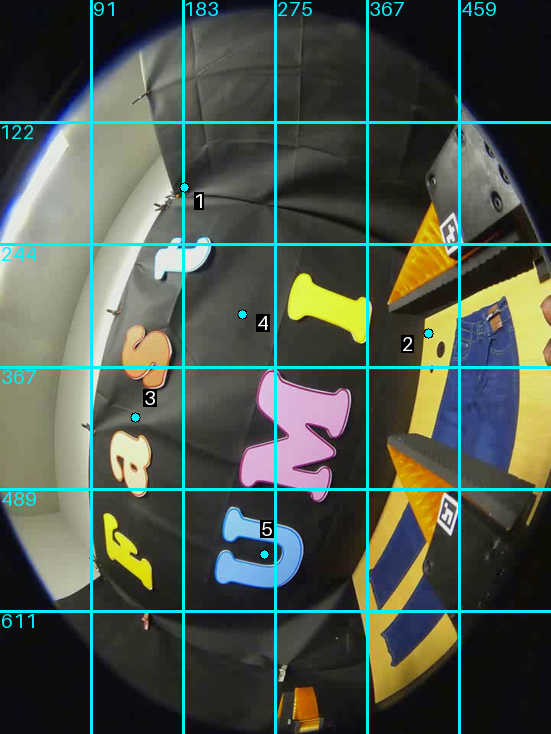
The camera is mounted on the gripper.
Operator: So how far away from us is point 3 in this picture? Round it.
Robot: Approximately 0.76 m.
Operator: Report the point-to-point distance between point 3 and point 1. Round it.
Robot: Approximately 1.01 m.
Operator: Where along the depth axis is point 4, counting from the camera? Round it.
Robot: Approximately 0.73 m.
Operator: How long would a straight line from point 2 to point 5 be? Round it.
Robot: Approximately 0.97 m.
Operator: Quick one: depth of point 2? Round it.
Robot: Approximately 0.69 m.
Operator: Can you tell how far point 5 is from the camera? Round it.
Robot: Approximately 0.62 m.
